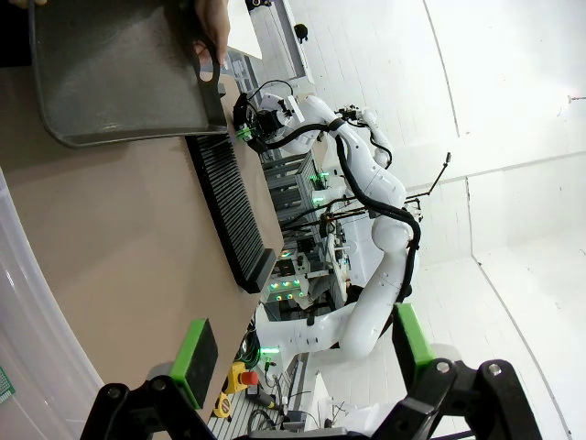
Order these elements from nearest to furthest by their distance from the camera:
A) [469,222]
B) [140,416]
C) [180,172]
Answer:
[140,416]
[180,172]
[469,222]

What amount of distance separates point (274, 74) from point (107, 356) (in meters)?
4.043

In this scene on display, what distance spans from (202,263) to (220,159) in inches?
10.03

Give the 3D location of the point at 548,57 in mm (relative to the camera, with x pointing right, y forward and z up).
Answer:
(3568, 3205, 2339)

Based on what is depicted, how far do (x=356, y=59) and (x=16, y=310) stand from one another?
4.345m

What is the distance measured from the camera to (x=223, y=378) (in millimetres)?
586

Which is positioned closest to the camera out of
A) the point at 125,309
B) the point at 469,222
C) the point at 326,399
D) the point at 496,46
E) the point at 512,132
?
the point at 125,309

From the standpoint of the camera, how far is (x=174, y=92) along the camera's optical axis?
48.1 centimetres

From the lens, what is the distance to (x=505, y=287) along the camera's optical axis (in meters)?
3.679

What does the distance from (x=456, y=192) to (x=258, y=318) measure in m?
4.113

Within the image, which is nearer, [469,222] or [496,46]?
[496,46]

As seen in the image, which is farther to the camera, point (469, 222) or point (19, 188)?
point (469, 222)

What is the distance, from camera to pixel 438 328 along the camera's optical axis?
356.2 cm

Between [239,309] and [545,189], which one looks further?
[545,189]

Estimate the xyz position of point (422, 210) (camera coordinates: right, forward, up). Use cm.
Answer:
(185.6, 450.3, 20.5)

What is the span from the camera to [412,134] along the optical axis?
13.416ft

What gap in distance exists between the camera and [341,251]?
282.8 cm

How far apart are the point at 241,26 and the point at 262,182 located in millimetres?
706

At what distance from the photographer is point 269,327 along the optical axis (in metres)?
1.030

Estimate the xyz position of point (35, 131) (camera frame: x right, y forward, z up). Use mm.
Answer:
(-293, 286, 106)

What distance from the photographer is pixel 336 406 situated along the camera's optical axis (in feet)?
4.562

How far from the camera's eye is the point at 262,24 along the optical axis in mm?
3545

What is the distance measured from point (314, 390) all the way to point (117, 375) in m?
1.116
